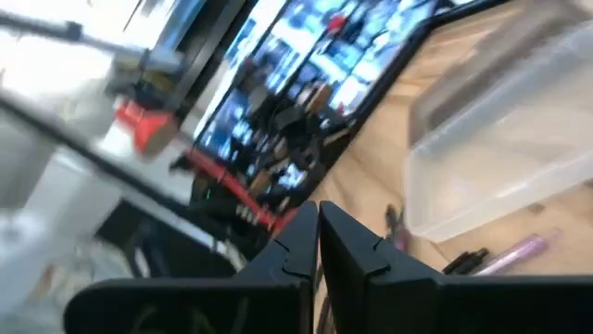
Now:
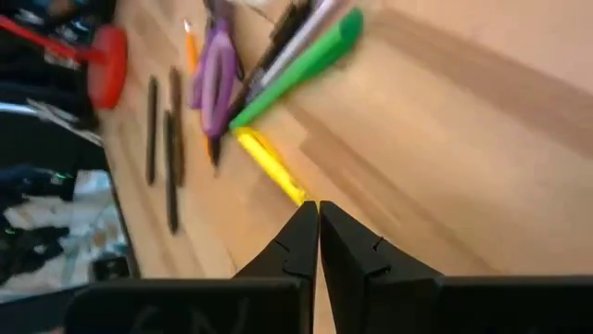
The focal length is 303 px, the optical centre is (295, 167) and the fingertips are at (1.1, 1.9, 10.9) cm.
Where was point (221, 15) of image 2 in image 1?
[401, 236]
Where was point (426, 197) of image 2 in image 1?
out of view
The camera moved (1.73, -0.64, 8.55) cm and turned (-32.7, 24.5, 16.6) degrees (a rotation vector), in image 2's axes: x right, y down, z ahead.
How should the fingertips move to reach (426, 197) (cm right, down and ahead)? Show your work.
Same point in image 1: out of view, so can't triangulate
Depth ≈ 15.5 cm
Right of the camera = (x − centre x) × depth ÷ focal length = (426 − 295) × 15.5 ÷ 303 = 6.7 cm
Down from the camera = (y − centre y) × depth ÷ focal length = (197 − 167) × 15.5 ÷ 303 = 1.5 cm
From the fingertips = (right, down, depth) − fingertips = (6.7, 1.5, 15.5) − (1.1, 1.9, 10.9) = (5.6, -0.4, 4.6) cm
Is that point where the fingertips would close? no
